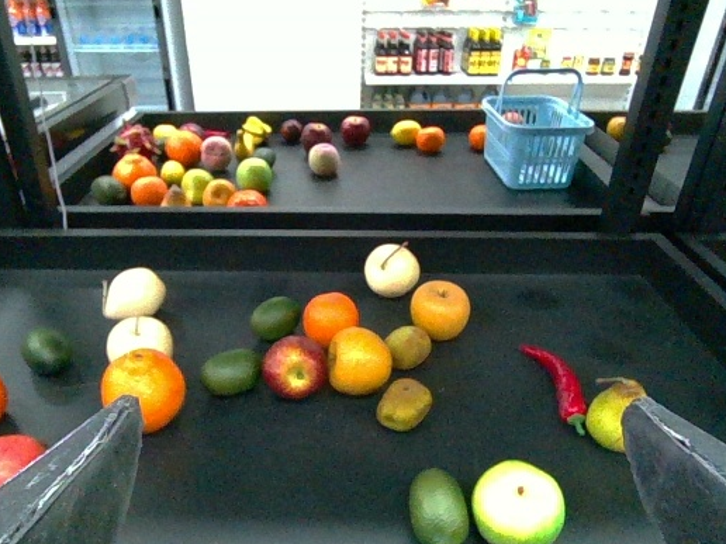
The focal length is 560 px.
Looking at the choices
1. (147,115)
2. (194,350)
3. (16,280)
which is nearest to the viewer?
(194,350)

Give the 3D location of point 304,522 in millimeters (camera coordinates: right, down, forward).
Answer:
(-59, 254, 554)

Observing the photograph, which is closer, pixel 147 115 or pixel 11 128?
pixel 11 128

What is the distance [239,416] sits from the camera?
2.225ft

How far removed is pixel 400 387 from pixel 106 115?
1.338m

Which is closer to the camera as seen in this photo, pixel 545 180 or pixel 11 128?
pixel 11 128

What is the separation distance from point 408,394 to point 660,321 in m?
0.472

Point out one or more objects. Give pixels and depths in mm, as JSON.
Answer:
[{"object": "round orange", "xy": [329, 316], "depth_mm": 778}, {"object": "black metal shelf", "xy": [306, 512], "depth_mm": 564}, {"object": "small dull-yellow lumpy fruit", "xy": [403, 404], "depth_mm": 658}, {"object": "red apple", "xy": [293, 364], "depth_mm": 687}]

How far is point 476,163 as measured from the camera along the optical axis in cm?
151.3

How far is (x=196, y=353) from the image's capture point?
79.4 cm

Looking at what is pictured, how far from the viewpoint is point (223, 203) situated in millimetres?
1207

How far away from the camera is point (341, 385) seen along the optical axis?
0.703m

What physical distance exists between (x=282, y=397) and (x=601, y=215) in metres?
0.693

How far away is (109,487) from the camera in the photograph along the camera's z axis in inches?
3.30

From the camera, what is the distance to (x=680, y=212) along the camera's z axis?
1.069 m

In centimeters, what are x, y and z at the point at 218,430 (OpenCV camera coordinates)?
(-17.3, 19.1, 65.6)

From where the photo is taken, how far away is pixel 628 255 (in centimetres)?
100.6

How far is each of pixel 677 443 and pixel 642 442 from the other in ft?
0.034
